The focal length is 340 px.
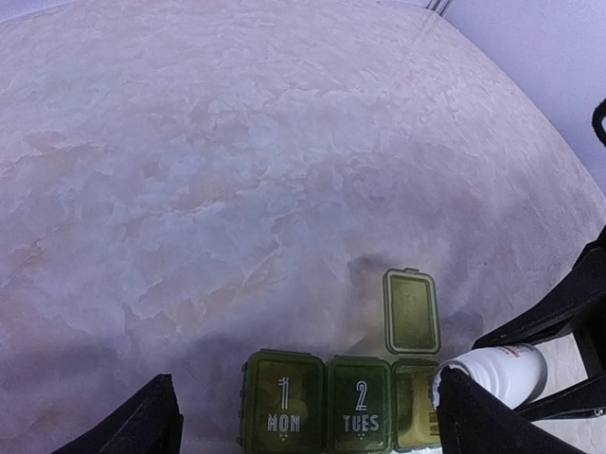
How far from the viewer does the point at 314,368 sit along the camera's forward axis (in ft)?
0.378

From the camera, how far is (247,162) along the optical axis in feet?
0.606

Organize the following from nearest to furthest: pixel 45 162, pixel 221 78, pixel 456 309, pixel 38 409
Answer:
pixel 38 409
pixel 45 162
pixel 456 309
pixel 221 78

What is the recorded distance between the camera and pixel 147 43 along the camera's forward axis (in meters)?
0.215

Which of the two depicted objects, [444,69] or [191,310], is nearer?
[191,310]

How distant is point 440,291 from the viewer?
0.184m

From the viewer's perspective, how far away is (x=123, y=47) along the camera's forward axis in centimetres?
20.4

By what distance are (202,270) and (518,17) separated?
723mm

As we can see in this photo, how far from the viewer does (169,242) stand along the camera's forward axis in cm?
14.6

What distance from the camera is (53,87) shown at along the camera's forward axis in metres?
0.166

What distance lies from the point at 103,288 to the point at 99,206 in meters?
0.042

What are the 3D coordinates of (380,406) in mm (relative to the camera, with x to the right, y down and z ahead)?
(29, 69, 114)

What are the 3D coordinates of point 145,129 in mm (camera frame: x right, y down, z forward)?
(-92, -57, 174)

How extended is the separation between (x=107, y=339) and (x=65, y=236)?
5.3 cm

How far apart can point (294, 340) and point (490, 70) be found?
544 millimetres

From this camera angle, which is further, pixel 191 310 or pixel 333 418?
pixel 191 310

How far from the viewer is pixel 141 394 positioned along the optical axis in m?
0.076
